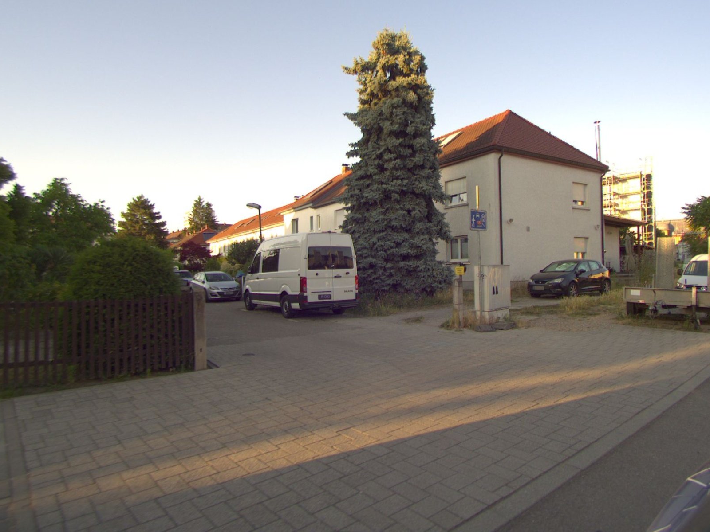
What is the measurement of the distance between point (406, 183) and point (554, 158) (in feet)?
28.7

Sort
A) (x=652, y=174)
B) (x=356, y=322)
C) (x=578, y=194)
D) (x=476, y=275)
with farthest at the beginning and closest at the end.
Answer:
(x=652, y=174), (x=578, y=194), (x=356, y=322), (x=476, y=275)

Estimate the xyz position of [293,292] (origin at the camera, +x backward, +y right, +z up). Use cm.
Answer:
(-1311, -184, -77)

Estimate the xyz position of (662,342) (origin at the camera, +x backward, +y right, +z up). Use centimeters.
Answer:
(-823, 567, -136)

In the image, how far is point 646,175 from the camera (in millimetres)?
55323

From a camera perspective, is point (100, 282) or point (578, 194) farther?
point (578, 194)

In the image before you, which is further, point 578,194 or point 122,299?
point 578,194

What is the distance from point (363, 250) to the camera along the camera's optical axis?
16168 mm

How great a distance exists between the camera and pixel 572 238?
70.7 ft

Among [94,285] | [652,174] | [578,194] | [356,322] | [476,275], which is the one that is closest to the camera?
[94,285]

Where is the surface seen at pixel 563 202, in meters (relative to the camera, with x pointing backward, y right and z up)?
(-21.14, 9.93, 2.90)

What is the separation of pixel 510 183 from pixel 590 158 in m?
6.51

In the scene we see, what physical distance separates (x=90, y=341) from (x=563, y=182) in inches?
829

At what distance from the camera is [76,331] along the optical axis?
557 centimetres

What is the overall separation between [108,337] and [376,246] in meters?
11.2

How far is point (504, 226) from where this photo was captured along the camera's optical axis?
61.5 ft

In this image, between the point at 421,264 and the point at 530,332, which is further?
the point at 421,264

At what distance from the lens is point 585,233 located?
22110mm

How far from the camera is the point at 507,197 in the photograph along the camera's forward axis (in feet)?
62.1

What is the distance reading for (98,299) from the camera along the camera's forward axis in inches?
226

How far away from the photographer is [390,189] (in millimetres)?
16418

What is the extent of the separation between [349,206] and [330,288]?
5.67 meters

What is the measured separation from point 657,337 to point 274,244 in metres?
10.6
